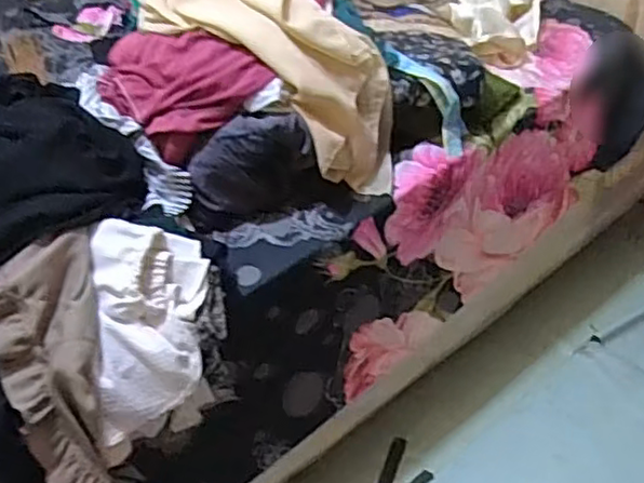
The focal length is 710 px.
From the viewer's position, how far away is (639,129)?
1.445 meters

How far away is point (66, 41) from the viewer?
5.018 ft

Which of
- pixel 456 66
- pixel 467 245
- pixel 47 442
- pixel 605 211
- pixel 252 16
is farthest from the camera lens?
pixel 605 211

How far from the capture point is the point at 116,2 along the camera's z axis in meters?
1.616

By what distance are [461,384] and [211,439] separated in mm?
625

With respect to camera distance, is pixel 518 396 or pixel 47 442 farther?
pixel 518 396

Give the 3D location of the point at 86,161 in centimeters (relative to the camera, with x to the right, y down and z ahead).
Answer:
(-30.2, -10.3, 91.4)

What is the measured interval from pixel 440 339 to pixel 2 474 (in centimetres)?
77.9

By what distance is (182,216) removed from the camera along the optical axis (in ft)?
3.351

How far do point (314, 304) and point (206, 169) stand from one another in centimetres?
26.5

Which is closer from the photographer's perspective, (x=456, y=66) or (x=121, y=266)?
(x=121, y=266)

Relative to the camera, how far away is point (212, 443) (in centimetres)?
106.9

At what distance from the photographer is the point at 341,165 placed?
1.094 metres

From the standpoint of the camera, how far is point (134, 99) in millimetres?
1050

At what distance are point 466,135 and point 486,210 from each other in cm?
15.9

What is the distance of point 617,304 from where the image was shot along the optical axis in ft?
5.354

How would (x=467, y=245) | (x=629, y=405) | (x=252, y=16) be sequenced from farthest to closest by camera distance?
1. (x=629, y=405)
2. (x=467, y=245)
3. (x=252, y=16)

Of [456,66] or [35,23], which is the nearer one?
[456,66]

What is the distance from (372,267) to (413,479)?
47.2 cm

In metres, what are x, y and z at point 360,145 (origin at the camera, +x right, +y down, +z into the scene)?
(0.059, -0.147, 1.090)

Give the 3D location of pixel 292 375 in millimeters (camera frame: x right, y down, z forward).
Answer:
(-47, 209, 1119)

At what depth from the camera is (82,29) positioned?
156.0 centimetres

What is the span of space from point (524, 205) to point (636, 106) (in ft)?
1.075
